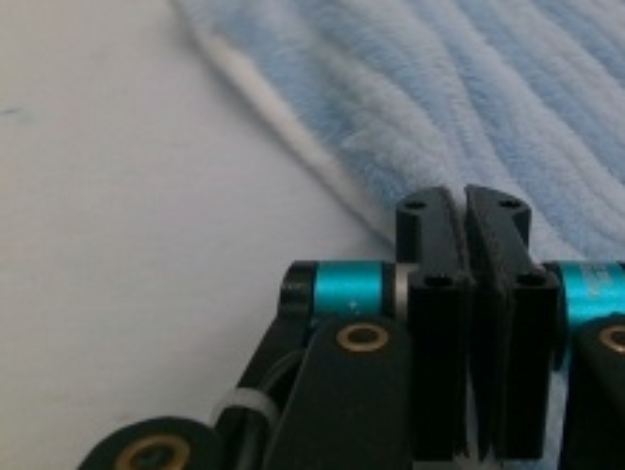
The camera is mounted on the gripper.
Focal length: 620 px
[request] Depth-wise, which is further back, pixel <363, 383> or pixel <7, 344>?
[reply] pixel <7, 344>
[request] Depth-wise, which is further back, pixel <190, 394> or pixel <159, 162>?
[reply] pixel <159, 162>
[request] how far away is pixel <162, 188> from the camera in this shot
Report lengths in inches.
[reply] 5.1
[request] Are the camera and pixel <479, 162> separated by more than 3 inches? (Y/N)
[reply] Y
[request] Say the depth of pixel <479, 60>. Report lengths in inches.
[reply] 5.5
[request] I need the actual distance from pixel <363, 383> to pixel <7, 344>, not the on-screen one. Report lengths in inches.
[reply] 3.0
